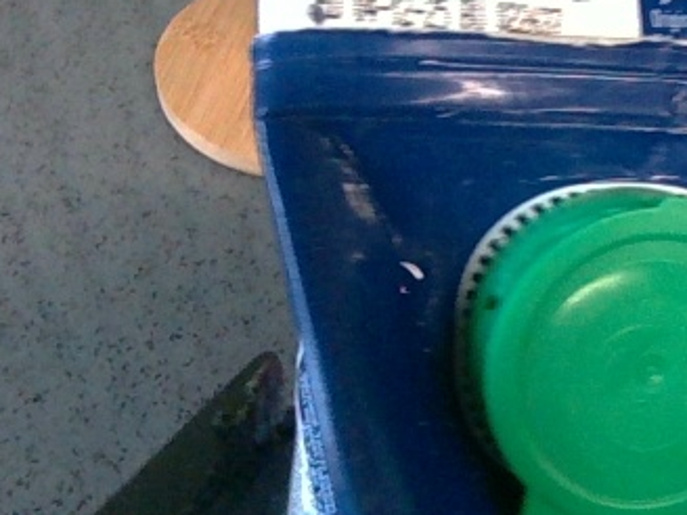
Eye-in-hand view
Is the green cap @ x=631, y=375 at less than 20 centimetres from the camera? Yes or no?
Yes
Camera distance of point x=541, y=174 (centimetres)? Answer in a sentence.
The estimated depth of point x=541, y=174 from the camera is 6.8 centimetres.
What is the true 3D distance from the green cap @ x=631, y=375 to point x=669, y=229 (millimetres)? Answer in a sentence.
The 3D distance between the green cap @ x=631, y=375 and point x=669, y=229 comes to 12 millimetres.
